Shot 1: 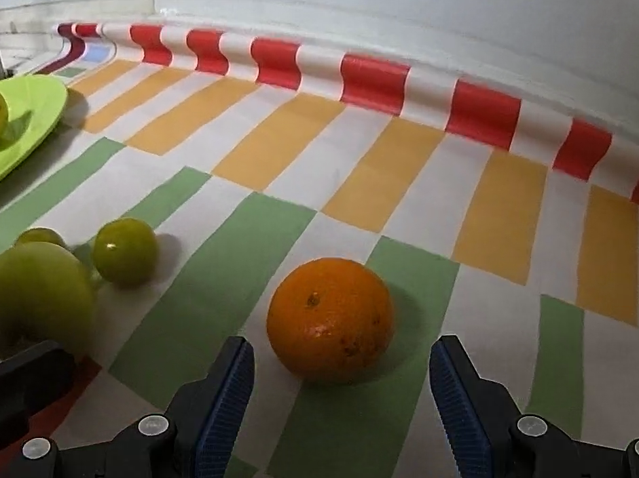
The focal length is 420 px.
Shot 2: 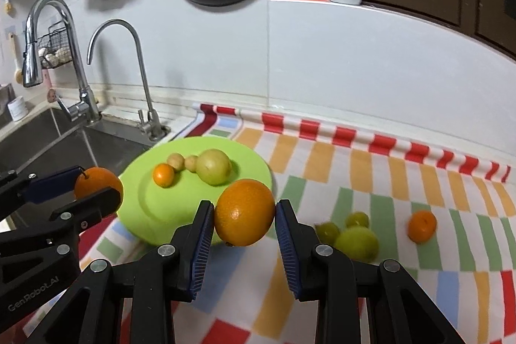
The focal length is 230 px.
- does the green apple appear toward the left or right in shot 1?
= left
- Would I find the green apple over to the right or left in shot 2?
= right
